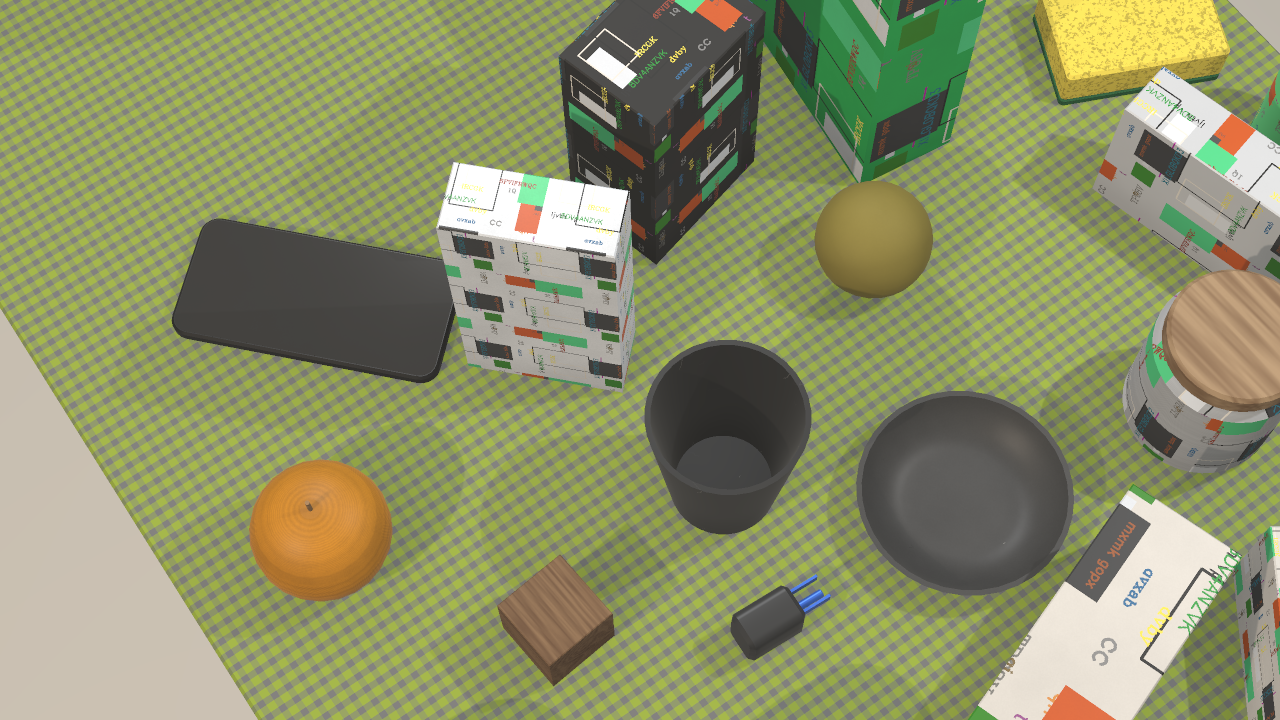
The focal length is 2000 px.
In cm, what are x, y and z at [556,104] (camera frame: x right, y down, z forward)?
(-5.1, -15.5, 120.9)

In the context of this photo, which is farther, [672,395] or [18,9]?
[18,9]

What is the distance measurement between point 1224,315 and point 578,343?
0.340m

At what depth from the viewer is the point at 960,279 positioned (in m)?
1.159

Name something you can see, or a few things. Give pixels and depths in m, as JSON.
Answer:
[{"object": "cup", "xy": [726, 431], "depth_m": 1.114}]

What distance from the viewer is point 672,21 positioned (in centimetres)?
104.2

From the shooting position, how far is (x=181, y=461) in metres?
1.121

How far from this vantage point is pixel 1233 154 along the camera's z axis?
3.554 ft

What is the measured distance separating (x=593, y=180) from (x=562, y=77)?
9.4 cm

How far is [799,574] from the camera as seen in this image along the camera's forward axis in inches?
42.92

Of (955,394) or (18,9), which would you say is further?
(18,9)

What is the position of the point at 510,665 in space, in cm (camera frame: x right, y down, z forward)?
(-6.9, 16.4, 107.2)

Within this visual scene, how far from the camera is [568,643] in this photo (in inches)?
40.65

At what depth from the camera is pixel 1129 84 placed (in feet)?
3.917

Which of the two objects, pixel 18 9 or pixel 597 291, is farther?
pixel 18 9

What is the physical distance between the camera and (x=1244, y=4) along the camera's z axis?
203.4 centimetres

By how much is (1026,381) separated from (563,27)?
1.171 feet

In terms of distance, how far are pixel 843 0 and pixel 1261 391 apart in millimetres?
298
